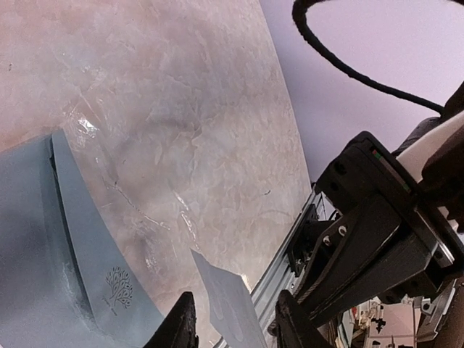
[request] 2 centimetres forward along the gripper axis — would that still leave it short of the small tree emblem at [117, 286]? Return a boolean.
[reply] True
[request] If the gripper were to line up with the small tree emblem at [117, 286], would it shift left or right?
[reply] left
